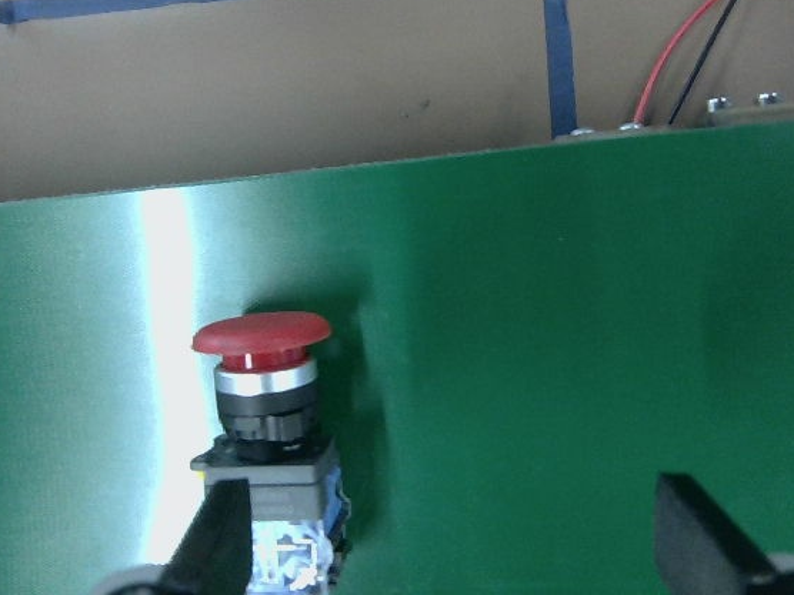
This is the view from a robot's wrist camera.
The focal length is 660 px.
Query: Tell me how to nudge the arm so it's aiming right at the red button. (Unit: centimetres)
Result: 5.0 cm left and 2.9 cm up, then it's aligned.
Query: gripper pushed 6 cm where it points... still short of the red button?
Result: no
